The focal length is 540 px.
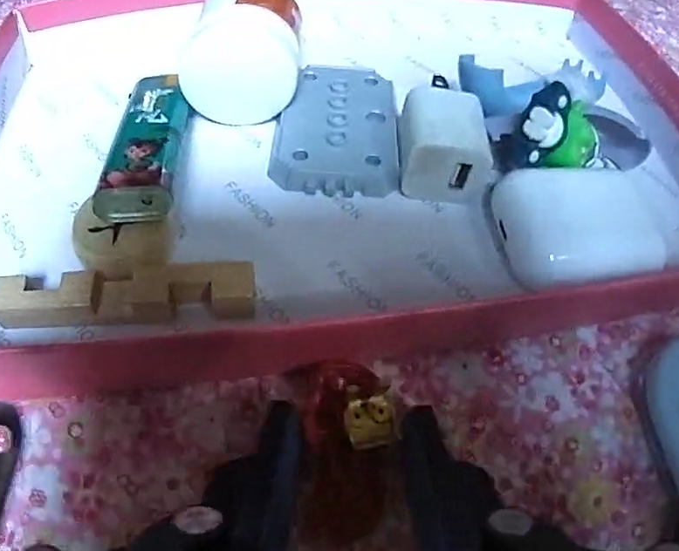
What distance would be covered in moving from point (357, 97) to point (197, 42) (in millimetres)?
61

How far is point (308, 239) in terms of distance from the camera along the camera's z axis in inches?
6.21

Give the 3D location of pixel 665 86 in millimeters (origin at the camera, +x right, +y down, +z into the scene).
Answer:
(141, -82, 190)

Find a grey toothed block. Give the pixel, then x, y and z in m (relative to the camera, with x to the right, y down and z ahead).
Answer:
(339, 132), at (0.000, -0.048, 0.175)

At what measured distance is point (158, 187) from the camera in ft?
0.437

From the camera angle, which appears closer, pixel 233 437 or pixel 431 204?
pixel 233 437

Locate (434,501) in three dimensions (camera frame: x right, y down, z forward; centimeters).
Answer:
(1.6, 3.9, 8.6)

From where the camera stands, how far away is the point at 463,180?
162 millimetres

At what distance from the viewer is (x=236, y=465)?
9.4 centimetres

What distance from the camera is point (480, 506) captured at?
84 mm

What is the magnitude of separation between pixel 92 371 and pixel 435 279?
0.096 metres

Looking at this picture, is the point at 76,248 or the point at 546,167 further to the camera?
the point at 546,167

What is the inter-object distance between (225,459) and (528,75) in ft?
0.665

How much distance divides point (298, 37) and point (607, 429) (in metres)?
0.161

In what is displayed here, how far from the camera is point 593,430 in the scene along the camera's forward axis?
5.06 inches

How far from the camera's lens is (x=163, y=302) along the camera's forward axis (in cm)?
13.1

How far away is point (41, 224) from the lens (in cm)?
15.4

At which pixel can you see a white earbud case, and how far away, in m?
(579,227), 0.144 m

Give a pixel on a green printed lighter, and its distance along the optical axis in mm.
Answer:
[142,149], 144 mm

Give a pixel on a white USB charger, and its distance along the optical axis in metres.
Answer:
(443, 145), 0.151 metres

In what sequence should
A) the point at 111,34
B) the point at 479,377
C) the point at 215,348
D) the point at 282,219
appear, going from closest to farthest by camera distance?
the point at 215,348 < the point at 479,377 < the point at 282,219 < the point at 111,34
